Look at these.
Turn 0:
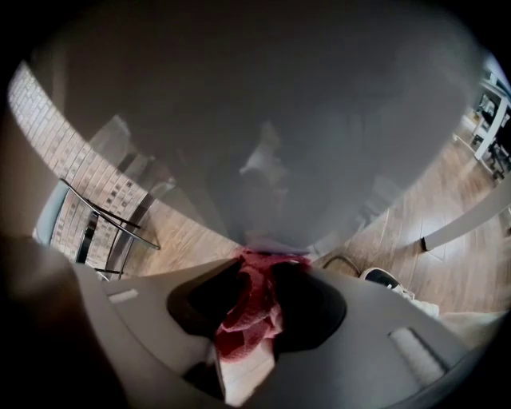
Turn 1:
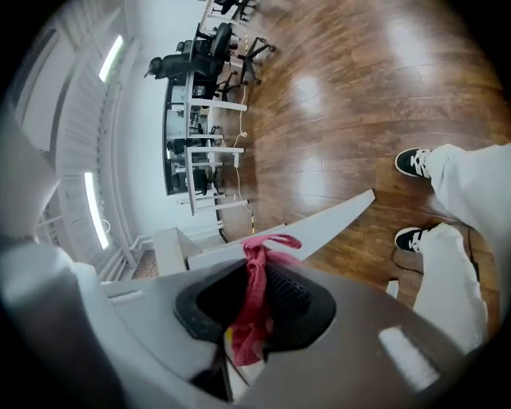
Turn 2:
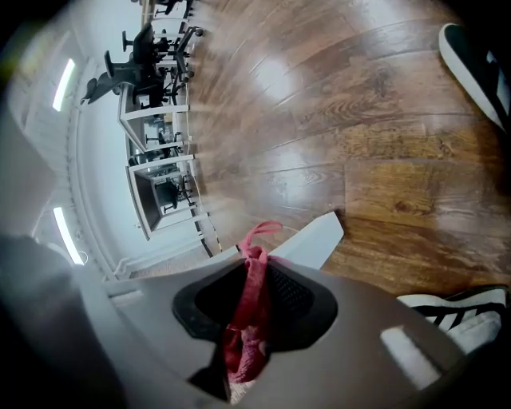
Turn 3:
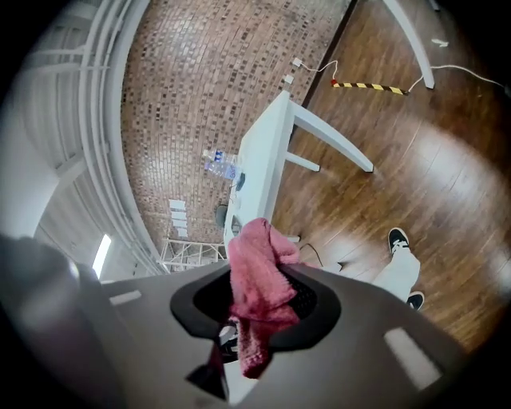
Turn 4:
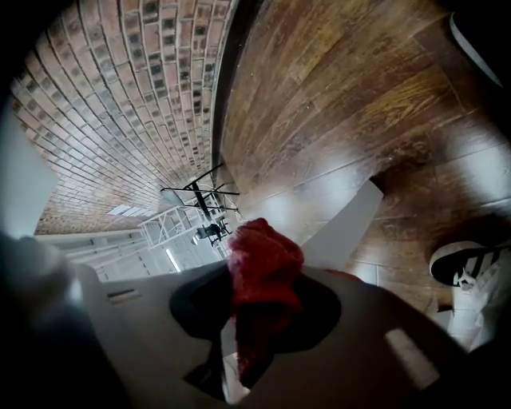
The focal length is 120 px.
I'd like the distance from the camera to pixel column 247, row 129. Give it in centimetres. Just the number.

60.3

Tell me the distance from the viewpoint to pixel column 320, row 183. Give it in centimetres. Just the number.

38.0

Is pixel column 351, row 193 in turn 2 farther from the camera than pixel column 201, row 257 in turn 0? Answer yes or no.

No.

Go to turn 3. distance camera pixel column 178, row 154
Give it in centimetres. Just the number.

143.5

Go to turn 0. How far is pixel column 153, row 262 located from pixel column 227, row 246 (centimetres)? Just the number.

52.4

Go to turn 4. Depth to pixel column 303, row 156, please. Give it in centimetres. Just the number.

38.9

